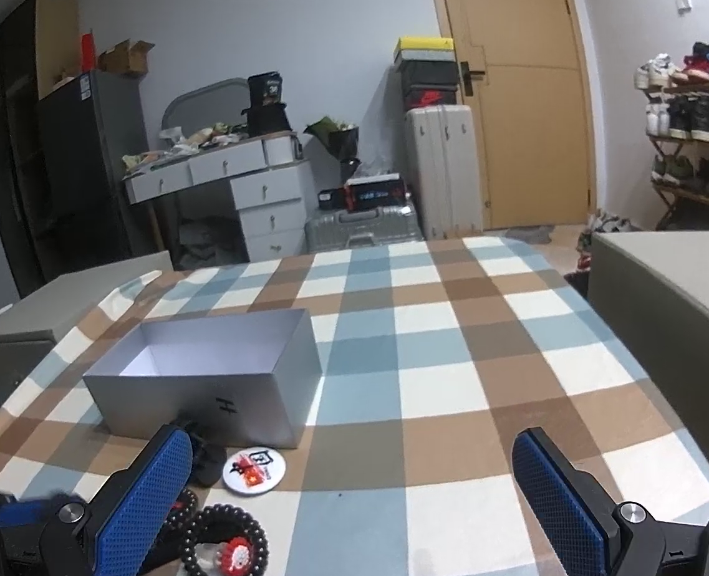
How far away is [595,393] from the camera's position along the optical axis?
241 mm

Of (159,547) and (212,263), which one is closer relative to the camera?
(159,547)

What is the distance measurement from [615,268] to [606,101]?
2.147 meters

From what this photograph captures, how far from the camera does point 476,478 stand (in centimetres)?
19.8

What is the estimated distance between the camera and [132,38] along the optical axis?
6.000ft

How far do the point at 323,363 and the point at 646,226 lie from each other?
6.916 ft

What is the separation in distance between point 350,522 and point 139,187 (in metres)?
2.066

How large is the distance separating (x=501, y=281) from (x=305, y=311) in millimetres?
272

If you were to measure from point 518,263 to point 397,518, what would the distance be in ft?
1.365

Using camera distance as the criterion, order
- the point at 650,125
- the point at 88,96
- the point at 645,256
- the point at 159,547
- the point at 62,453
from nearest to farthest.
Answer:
the point at 159,547, the point at 62,453, the point at 645,256, the point at 650,125, the point at 88,96

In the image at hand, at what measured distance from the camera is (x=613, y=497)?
0.156 metres

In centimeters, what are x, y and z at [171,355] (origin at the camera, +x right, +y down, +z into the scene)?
(-18.2, 6.4, 34.6)

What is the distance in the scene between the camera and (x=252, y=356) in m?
0.333

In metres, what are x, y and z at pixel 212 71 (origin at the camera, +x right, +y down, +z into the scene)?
(-0.839, -1.316, 1.935)

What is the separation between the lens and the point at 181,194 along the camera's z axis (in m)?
2.177

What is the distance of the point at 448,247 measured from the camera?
613 millimetres

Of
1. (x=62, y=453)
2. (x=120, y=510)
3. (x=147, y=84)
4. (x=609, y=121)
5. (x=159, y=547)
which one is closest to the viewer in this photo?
(x=120, y=510)

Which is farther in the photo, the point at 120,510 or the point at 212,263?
the point at 212,263

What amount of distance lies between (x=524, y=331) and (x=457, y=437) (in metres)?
0.153

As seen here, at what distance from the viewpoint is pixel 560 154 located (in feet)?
6.600

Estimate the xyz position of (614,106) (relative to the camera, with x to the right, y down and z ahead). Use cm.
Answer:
(151.4, -110.4, 169.6)

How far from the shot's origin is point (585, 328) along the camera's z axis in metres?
0.324

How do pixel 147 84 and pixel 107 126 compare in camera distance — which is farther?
pixel 147 84
